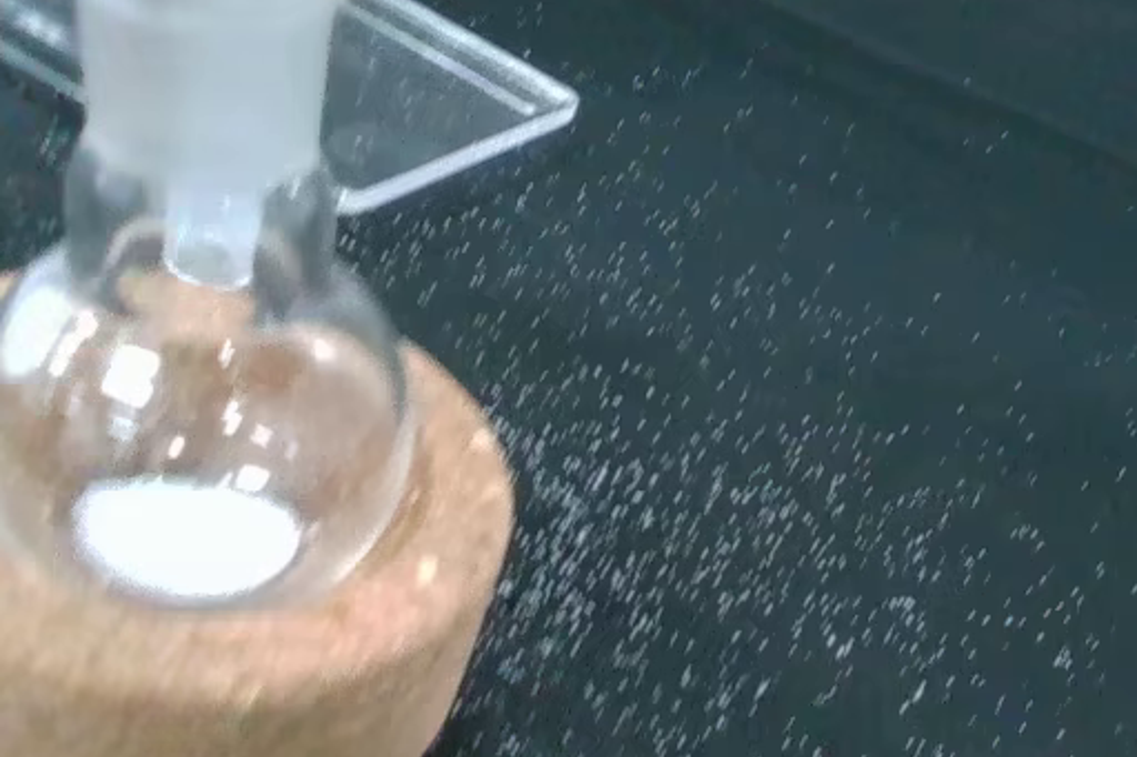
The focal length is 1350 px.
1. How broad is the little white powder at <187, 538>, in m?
0.013 meters.
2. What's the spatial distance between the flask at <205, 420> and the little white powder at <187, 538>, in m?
0.013 meters.
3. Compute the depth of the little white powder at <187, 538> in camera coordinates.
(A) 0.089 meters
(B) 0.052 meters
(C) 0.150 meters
(C)
